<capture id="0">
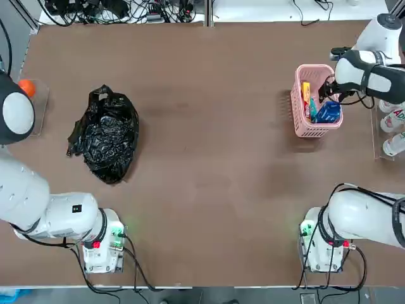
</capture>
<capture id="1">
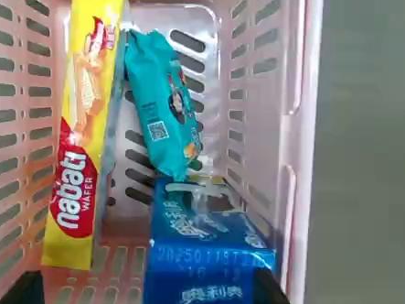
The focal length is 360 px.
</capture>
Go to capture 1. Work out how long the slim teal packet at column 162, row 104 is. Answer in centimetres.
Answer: Approximately 12.3 cm.
